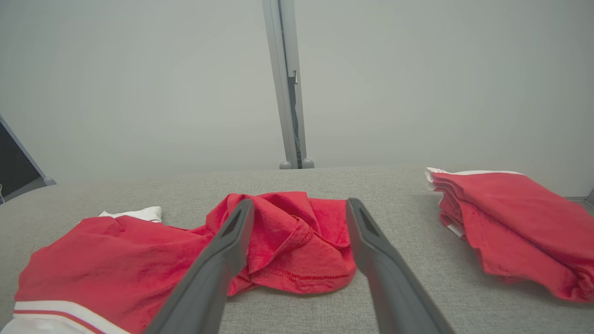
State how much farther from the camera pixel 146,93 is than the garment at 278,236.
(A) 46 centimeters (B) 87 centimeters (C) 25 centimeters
(A) 46 centimeters
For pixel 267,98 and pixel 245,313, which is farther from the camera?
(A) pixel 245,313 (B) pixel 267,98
(B) pixel 267,98
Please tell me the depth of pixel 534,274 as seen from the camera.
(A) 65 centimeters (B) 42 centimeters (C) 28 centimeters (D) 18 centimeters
(D) 18 centimeters
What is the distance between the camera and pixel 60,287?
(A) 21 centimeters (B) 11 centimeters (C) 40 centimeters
(A) 21 centimeters
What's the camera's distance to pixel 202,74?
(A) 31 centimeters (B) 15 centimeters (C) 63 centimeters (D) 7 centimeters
(C) 63 centimeters
